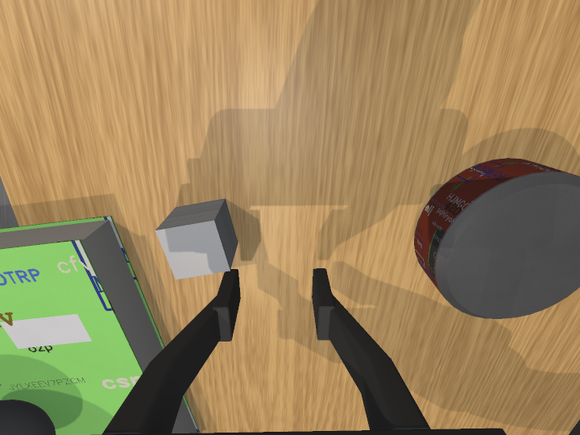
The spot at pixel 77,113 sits 14.4 centimetres from the camera.
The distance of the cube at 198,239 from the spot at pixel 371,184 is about 9.7 centimetres.
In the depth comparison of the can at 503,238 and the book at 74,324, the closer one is the can.
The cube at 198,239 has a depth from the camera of 14.2 centimetres.
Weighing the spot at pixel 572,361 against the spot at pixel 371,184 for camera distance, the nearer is the spot at pixel 371,184.
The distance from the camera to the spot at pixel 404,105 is 14.6 centimetres.
